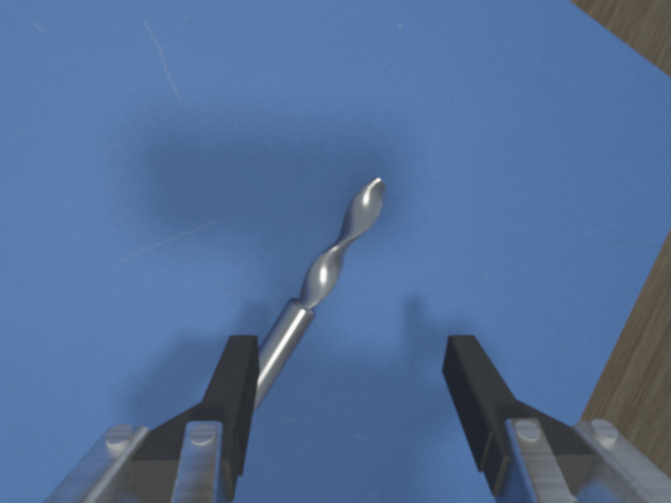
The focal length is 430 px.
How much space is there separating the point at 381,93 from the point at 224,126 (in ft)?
0.183

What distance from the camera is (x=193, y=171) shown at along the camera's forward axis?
0.457ft

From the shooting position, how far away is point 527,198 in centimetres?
18.0

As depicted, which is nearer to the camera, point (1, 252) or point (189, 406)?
point (1, 252)

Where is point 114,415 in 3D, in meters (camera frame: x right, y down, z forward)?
(-0.076, 0.057, 0.148)

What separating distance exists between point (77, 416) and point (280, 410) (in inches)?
2.75

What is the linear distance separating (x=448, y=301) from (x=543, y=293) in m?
0.049

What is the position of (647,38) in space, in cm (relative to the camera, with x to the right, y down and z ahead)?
(78.2, -53.5, 107.4)

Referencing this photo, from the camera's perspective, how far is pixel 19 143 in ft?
0.407

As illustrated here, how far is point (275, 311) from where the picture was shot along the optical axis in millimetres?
158

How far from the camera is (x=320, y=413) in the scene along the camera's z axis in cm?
17.2

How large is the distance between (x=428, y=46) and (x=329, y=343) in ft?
0.380

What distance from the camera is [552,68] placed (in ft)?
0.559

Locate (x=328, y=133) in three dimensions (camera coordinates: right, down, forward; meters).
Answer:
(-0.002, -0.041, 0.150)

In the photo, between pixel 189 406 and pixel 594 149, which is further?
pixel 594 149

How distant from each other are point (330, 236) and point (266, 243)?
0.077 feet

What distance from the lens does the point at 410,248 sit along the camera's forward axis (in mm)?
169

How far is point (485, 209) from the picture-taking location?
0.574ft

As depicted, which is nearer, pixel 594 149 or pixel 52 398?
pixel 52 398

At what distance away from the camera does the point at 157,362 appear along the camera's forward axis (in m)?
0.149

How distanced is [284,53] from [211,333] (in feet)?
0.324

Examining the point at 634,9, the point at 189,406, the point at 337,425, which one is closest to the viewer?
the point at 189,406

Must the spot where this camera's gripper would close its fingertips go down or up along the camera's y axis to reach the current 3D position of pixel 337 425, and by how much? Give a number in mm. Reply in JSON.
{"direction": "down", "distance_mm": 45}

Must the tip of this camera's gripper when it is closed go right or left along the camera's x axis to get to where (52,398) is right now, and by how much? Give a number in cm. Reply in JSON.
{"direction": "left", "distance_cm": 9.8}

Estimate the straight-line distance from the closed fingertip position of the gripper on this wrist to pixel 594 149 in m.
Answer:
0.147

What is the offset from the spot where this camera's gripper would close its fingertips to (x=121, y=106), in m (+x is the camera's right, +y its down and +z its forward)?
(-0.069, -0.071, 0.016)

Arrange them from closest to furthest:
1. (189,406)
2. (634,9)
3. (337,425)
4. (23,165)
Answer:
(23,165)
(189,406)
(337,425)
(634,9)
